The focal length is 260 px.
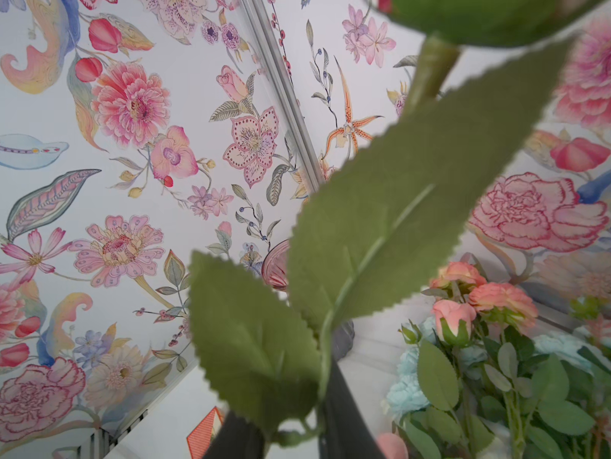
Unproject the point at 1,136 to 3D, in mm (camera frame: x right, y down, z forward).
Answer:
(-449, -127, 345)

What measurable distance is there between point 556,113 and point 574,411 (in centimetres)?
29.3

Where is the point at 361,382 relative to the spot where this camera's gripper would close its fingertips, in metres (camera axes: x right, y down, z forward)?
(0.098, 0.192, 0.350)

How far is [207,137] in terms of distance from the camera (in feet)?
1.72

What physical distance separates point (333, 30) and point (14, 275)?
2.146 ft

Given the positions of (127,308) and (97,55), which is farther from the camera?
(127,308)

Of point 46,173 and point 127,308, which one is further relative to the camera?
point 127,308

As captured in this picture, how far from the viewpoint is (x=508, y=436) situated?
0.975 feet

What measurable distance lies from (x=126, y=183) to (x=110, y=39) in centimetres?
21.8

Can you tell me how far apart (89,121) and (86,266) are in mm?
245

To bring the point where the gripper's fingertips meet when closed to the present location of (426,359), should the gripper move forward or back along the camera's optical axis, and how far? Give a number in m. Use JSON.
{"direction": "forward", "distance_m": 0.223}

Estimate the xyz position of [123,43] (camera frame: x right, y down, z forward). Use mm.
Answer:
(-301, -287, 395)

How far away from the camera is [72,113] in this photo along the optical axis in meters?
0.38

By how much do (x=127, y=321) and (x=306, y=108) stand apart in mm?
591

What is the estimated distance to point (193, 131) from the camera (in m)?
0.50

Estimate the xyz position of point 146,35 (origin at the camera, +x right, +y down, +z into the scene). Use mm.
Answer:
(-272, -309, 410)

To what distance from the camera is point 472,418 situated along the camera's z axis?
31.0 cm

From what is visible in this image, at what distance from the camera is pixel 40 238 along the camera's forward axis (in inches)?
15.93

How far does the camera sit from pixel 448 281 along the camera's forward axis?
0.42 metres

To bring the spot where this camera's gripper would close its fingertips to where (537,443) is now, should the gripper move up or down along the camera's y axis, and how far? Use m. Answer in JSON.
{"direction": "down", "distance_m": 0.163}

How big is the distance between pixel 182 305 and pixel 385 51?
0.63 m

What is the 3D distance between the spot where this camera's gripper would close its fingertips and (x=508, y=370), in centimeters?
36.0

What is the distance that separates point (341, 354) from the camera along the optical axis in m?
0.48

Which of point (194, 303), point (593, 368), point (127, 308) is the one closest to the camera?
point (194, 303)

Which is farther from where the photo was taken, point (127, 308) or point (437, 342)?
point (127, 308)

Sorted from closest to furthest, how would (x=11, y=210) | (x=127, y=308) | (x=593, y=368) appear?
(x=593, y=368) < (x=11, y=210) < (x=127, y=308)

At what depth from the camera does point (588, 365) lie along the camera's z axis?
0.32 m
